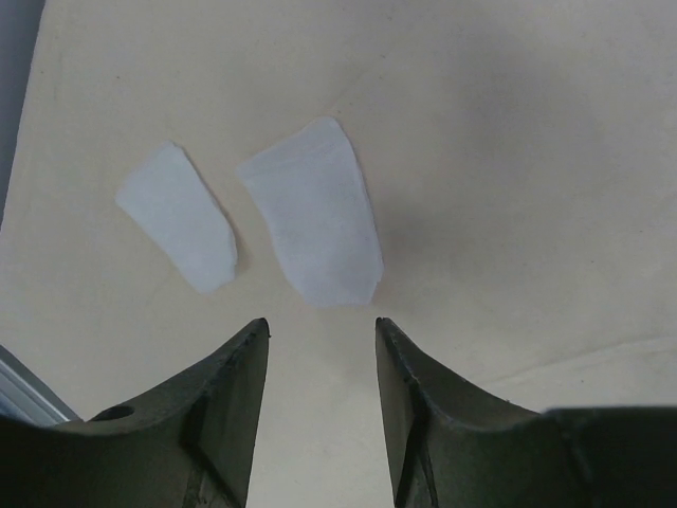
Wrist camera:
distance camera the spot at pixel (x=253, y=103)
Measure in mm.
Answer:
Approximately 162 mm
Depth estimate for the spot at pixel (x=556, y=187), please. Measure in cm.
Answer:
Approximately 13.7 cm
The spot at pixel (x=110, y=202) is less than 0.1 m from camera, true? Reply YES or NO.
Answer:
NO
